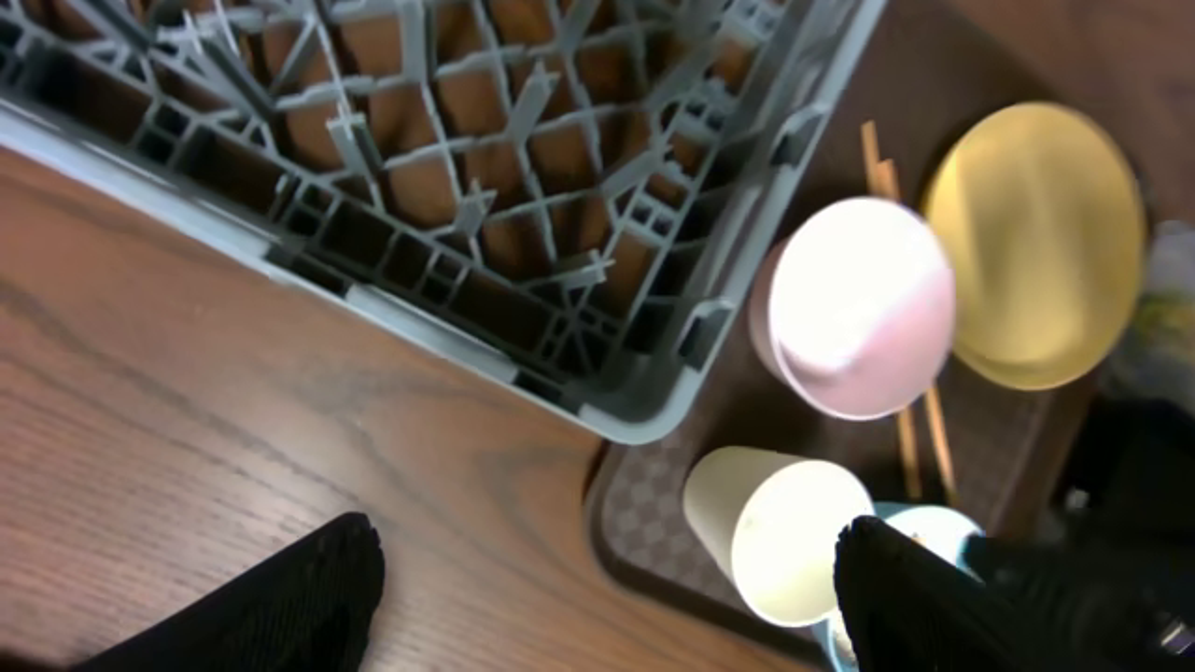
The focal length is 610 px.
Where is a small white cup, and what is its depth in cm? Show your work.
Location: (773, 503)
Endpoints: (741, 595), (795, 456)
Size in the image = √((795 - 741)² + (595 - 456)²) = 149 px
True size ≈ 6.7 cm
Distance = focal length × true size / size in the image = 610 × 6.7 / 149 = 27.4 cm
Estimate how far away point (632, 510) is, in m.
0.344
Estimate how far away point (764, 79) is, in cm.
31.9
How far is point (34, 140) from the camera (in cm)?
18.6
